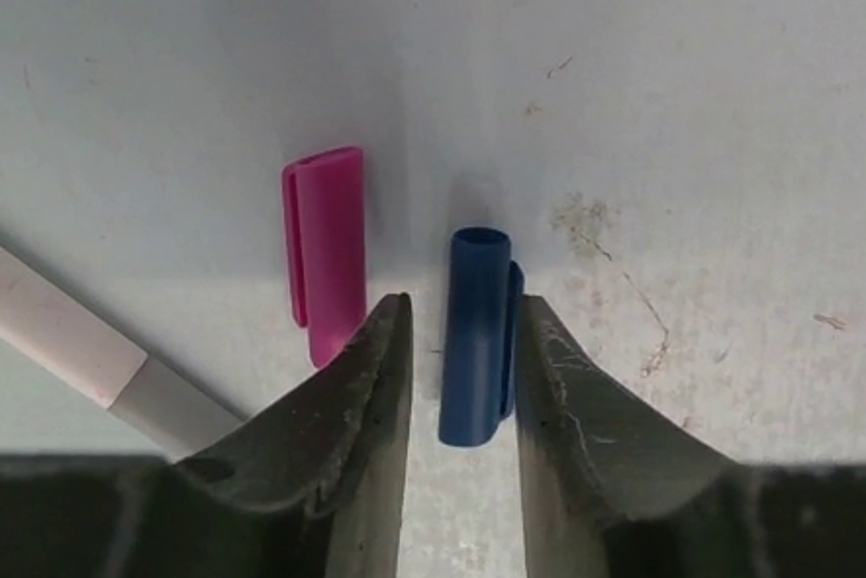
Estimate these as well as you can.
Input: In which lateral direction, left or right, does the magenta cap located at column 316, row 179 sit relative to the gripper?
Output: left
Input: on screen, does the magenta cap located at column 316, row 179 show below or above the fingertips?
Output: above
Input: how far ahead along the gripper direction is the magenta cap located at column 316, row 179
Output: roughly 1.5 cm
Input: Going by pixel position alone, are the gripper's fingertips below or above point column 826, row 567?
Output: above
